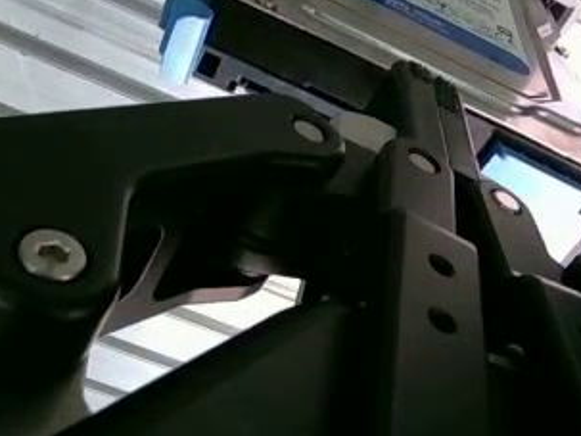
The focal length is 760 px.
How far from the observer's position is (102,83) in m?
0.349

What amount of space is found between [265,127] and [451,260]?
0.110 feet

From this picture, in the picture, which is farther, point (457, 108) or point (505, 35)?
point (505, 35)

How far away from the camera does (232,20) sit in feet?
0.515

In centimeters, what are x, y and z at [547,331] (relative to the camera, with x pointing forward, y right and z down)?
(9.2, 3.2, 1.4)

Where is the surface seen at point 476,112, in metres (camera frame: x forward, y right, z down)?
(0.167, 0.042, -0.024)

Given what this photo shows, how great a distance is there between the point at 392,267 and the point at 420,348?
0.043ft

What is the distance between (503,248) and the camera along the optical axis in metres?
0.111

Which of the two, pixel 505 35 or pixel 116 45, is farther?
pixel 116 45

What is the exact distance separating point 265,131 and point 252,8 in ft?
0.182

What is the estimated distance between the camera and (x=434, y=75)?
0.534ft

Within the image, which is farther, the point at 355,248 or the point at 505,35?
the point at 505,35

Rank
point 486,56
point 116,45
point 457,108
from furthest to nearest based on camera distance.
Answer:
point 116,45 → point 486,56 → point 457,108

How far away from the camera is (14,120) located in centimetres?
9.0

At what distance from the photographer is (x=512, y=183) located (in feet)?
0.554

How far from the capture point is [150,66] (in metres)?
0.341

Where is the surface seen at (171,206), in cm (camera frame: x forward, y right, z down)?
(9.9, -1.5, -0.2)

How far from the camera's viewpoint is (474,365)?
80 mm

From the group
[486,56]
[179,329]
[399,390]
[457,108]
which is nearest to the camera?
[399,390]

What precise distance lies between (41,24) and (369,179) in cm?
26.1

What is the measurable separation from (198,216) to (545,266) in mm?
53

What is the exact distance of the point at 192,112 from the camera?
10.7 centimetres

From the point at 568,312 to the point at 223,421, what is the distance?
0.157ft
